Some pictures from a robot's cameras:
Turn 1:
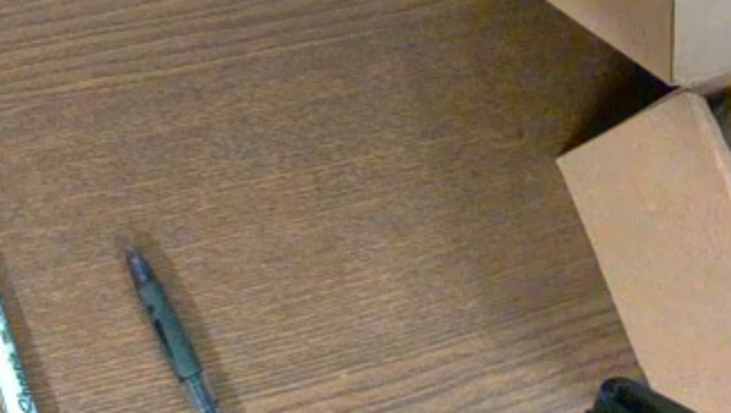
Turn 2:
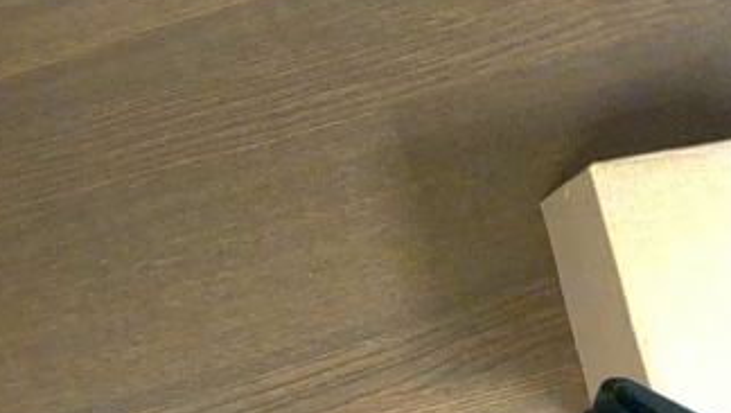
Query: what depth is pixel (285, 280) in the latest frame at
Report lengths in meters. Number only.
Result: 0.456
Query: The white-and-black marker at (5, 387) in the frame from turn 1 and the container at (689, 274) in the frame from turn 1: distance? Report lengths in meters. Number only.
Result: 0.247
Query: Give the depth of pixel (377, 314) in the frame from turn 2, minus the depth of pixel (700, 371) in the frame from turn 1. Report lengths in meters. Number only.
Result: 0.190
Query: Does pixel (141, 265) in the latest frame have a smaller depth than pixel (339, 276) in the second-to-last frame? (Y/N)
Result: N
